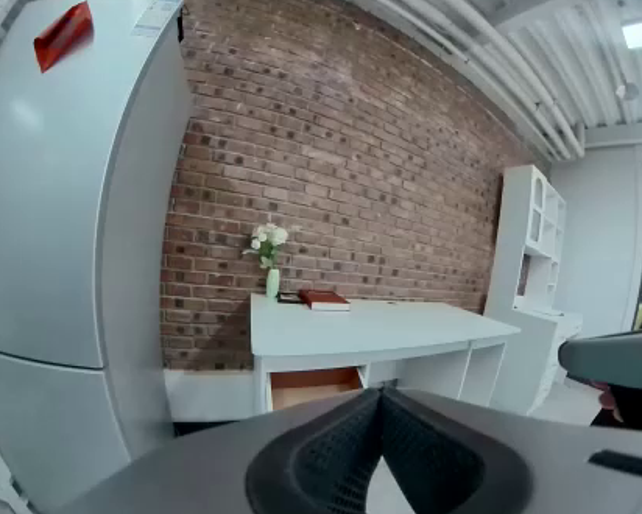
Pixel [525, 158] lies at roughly 186 centimeters from the camera.
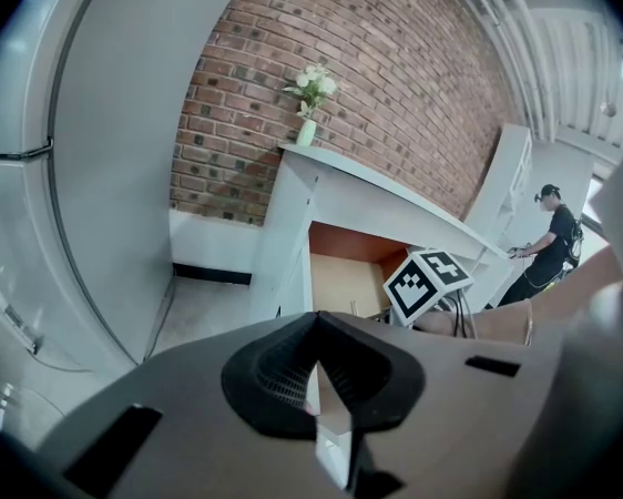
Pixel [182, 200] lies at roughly 60 centimeters from the camera.
